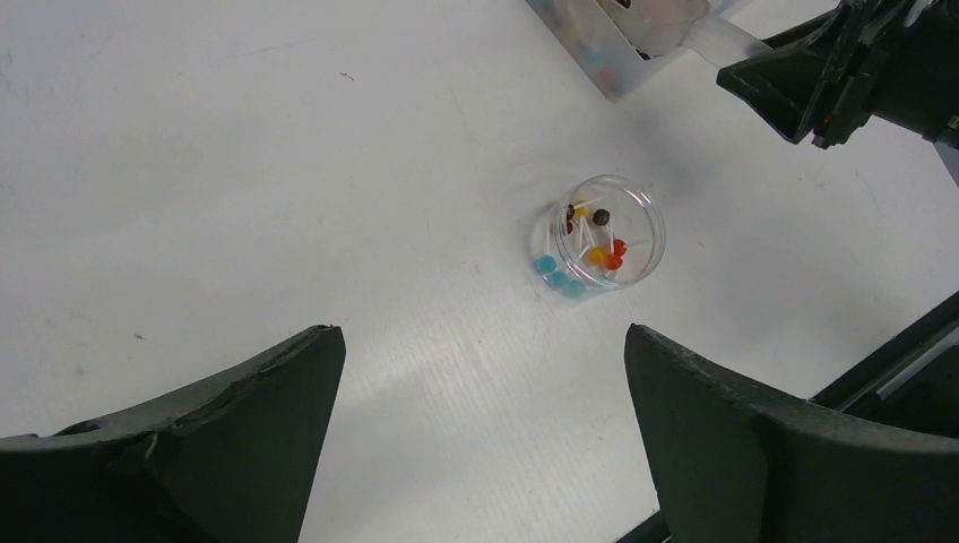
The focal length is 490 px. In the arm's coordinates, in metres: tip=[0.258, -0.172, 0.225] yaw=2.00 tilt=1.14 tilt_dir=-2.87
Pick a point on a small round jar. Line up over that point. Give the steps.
Small round jar: pixel (597, 242)
Where the gripper would land: (389, 371)
Offset right in the picture ≈ 0.158 m
Offset up in the picture ≈ 0.105 m
Picture right, in the arm's axes = (cos(yaw), sin(yaw)) = (cos(2.00), sin(2.00)) = (-0.416, 0.909)
Picture up, in the arm's axes = (-sin(yaw), cos(yaw)) = (-0.909, -0.416)
Move = offset right × picture right + offset up × picture up = 0.158 × (-0.416, 0.909) + 0.105 × (-0.909, -0.416) = (-0.161, 0.100) m
Target = tip + move = (0.258, -0.172) + (-0.161, 0.100) = (0.097, -0.072) m
Distance to move = √((-0.161)² + 0.100²) = 0.190 m
Lined up before moving (within 0.02 m)? 0.190 ≥ 0.02, so no
